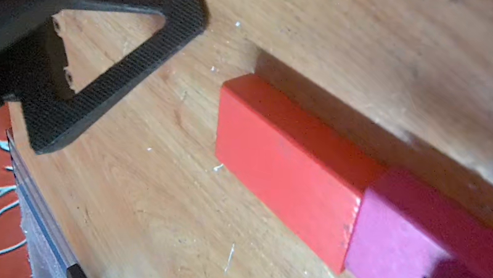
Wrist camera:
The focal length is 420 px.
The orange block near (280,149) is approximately 3 cm in width.
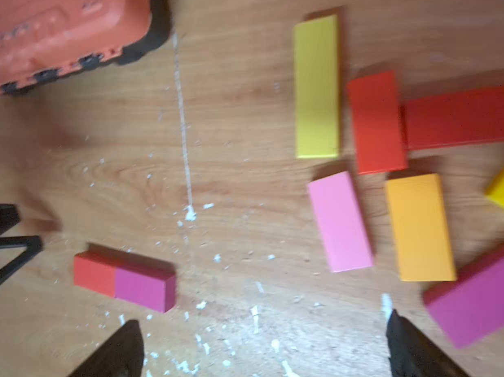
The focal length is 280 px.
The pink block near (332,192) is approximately 3 cm in width.
